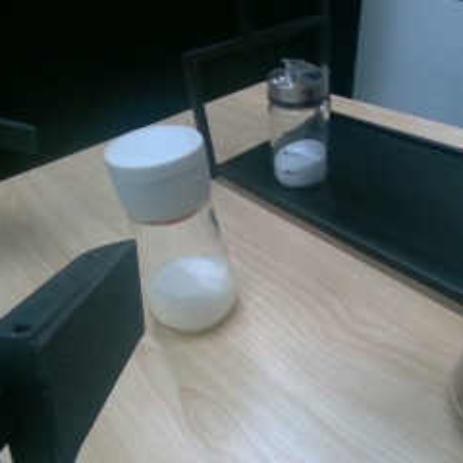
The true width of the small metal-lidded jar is 5.8 centimeters.
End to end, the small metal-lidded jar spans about 12.2 centimeters.
